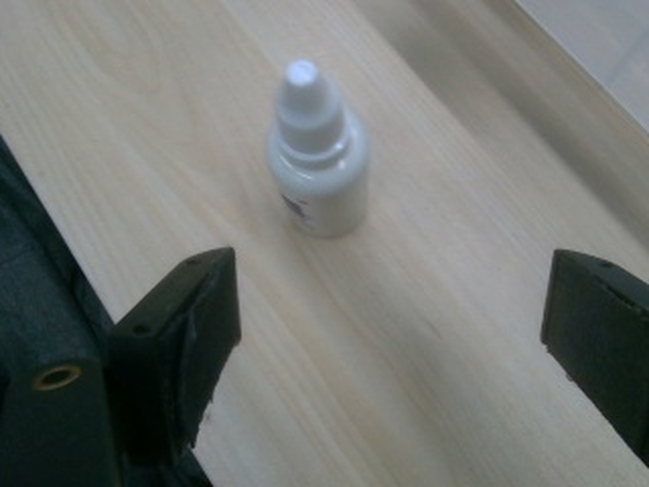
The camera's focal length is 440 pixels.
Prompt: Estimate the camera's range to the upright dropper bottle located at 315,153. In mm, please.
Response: 118 mm from the camera.

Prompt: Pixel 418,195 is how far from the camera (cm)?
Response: 17.1 cm from the camera.

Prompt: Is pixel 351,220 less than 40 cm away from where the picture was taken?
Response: Yes

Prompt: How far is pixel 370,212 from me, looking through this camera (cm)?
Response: Looks like 17.1 cm.

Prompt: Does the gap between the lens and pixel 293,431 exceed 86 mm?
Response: Yes

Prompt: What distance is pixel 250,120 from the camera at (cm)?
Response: Looks like 18.4 cm.

